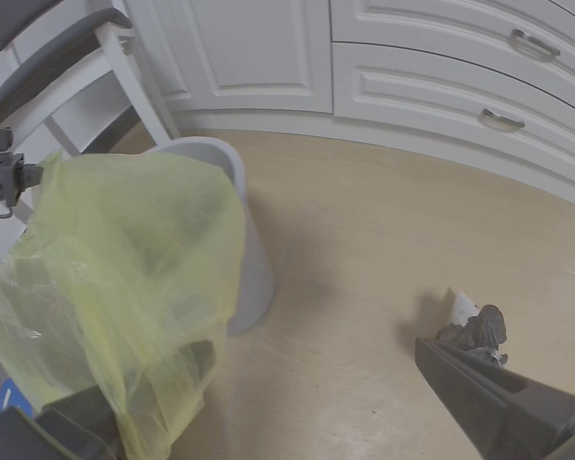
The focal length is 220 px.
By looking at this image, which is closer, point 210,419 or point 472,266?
point 210,419

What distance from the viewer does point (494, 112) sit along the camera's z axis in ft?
1.045

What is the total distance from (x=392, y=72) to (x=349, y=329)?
1.661 feet

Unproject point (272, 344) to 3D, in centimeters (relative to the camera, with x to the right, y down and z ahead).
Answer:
(-2.7, 18.5, 33.3)

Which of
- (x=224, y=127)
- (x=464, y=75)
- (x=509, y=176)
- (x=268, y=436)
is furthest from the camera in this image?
(x=224, y=127)

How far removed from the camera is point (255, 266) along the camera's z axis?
275 millimetres

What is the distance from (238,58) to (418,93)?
17.18 inches

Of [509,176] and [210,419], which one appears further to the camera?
[509,176]

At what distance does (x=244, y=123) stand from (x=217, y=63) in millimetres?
199

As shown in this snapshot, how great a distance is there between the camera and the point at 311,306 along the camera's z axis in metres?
0.358

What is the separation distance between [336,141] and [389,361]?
1.776 ft

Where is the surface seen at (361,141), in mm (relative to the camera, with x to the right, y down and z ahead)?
(200, -242, 555)

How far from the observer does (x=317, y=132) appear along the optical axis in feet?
1.936

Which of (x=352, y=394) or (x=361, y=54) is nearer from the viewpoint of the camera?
(x=352, y=394)

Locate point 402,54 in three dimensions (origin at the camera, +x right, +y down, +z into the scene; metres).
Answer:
(0.218, -0.349, 0.329)

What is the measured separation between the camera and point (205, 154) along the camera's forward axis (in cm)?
26.0

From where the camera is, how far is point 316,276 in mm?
386

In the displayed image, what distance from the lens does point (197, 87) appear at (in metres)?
0.578

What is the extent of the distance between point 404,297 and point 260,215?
1.084 ft

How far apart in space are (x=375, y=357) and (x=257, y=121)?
0.665 meters

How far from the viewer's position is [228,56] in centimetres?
46.8

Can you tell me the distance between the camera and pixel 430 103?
38.3cm

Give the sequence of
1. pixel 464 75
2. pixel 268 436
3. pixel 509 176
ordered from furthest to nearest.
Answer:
pixel 509 176 > pixel 464 75 > pixel 268 436
